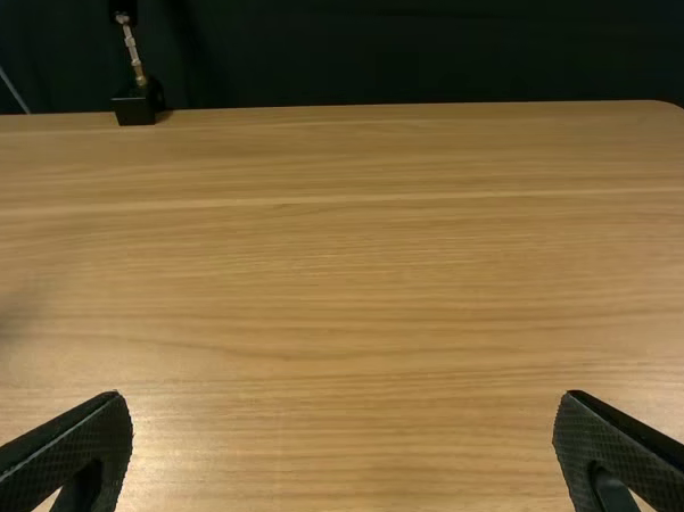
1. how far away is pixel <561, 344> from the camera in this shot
Somewhere near 28.0 cm.
